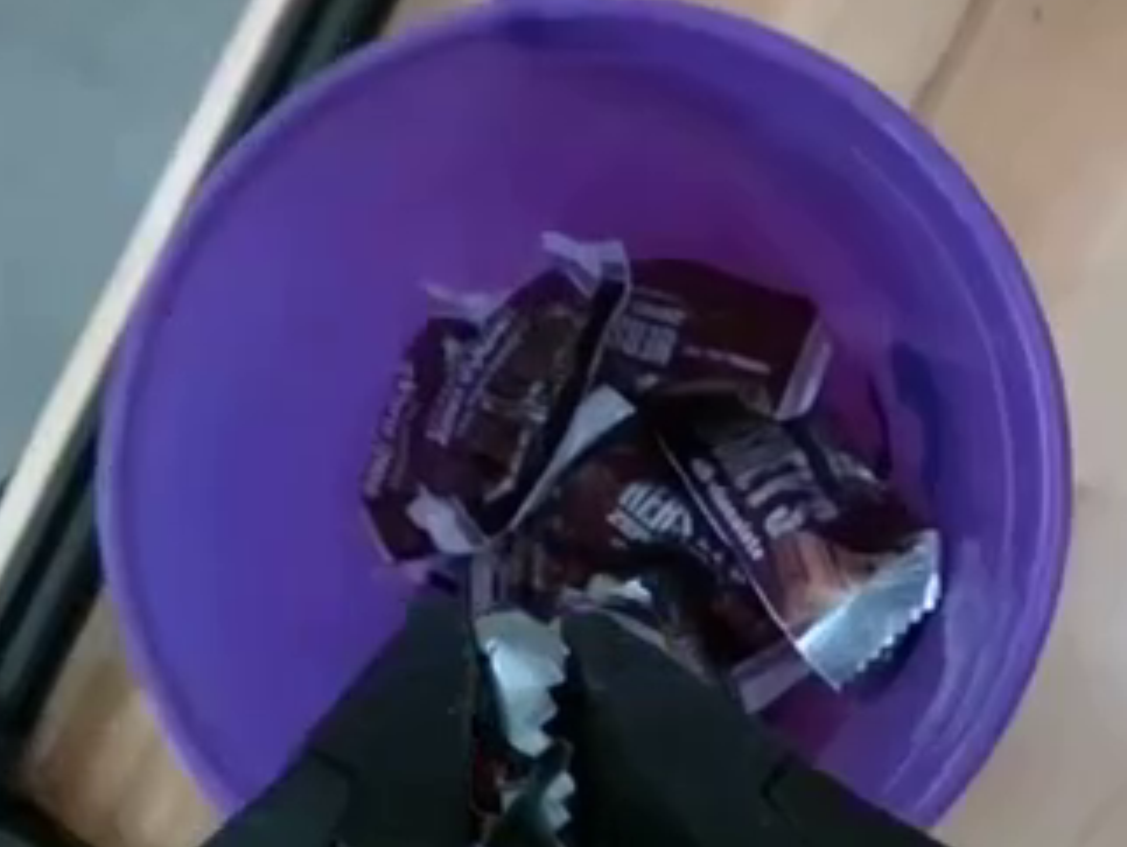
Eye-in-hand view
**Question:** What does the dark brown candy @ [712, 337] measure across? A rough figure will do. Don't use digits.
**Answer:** twenty-five millimetres

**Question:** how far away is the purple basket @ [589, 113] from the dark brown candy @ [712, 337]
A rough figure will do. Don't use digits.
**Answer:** fifty-eight millimetres

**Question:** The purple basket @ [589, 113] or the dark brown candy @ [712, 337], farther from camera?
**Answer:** the dark brown candy

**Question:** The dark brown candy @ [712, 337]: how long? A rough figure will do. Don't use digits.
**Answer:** forty-one millimetres

